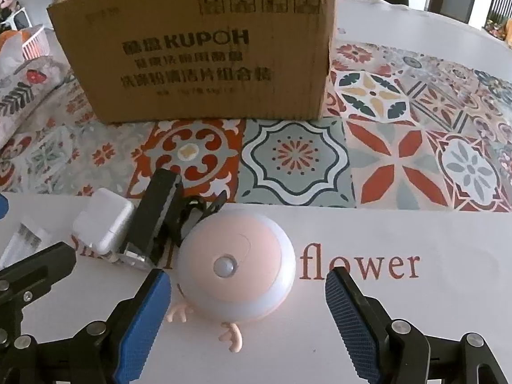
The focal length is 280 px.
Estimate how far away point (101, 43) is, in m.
0.177
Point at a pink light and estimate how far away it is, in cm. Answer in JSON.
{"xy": [238, 264], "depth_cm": 14.4}
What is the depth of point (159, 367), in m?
0.144
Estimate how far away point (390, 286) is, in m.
0.161
